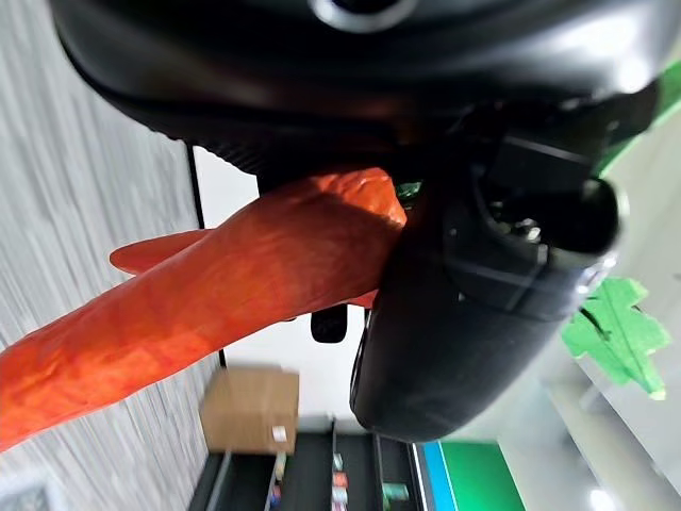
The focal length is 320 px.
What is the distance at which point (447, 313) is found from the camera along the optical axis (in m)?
0.062

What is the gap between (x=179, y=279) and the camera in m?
0.089

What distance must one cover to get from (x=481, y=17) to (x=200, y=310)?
0.287 feet

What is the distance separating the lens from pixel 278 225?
8.1 cm

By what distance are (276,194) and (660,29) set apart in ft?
0.247

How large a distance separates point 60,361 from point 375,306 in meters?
0.091

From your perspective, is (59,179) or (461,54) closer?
(461,54)

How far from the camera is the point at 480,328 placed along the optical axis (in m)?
0.061

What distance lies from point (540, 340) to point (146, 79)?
0.256 feet

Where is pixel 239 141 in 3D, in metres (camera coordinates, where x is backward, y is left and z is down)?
(-0.059, 0.021, -0.023)

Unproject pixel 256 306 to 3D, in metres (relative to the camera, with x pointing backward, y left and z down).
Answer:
(-0.086, 0.026, 0.010)

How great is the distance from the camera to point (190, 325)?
0.302 feet

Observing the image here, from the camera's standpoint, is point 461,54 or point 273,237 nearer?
point 461,54

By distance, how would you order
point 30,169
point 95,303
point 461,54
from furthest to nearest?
point 30,169
point 95,303
point 461,54

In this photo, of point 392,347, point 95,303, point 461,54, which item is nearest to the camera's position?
point 461,54

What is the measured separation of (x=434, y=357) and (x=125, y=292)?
0.091m

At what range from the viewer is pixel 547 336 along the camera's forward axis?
6.1 cm

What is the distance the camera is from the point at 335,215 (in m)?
0.081

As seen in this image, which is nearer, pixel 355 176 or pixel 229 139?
pixel 229 139

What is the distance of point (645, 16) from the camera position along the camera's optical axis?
36mm

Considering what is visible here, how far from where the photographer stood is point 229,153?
2.77 inches

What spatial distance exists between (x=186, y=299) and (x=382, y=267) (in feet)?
0.180

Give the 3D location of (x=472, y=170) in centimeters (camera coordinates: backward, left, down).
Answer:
(-5.4, -2.0, -1.6)
